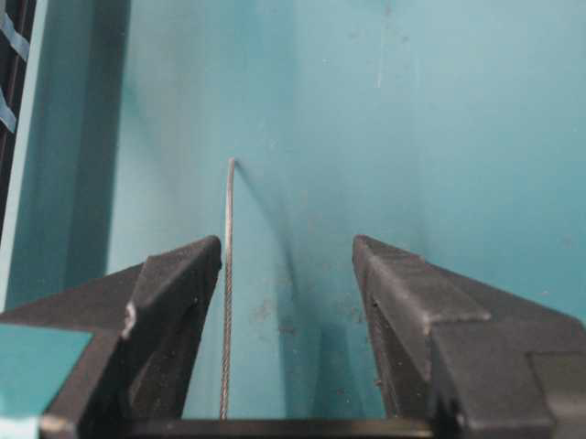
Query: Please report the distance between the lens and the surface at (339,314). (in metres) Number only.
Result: 0.193
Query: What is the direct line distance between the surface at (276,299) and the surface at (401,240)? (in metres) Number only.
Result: 0.046
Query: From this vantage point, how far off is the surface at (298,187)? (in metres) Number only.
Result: 0.208
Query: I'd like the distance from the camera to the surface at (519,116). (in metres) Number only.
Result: 0.211
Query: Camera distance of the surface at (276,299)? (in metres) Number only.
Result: 0.195
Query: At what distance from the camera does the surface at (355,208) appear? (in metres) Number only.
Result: 0.205
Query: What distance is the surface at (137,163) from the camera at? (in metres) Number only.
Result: 0.213
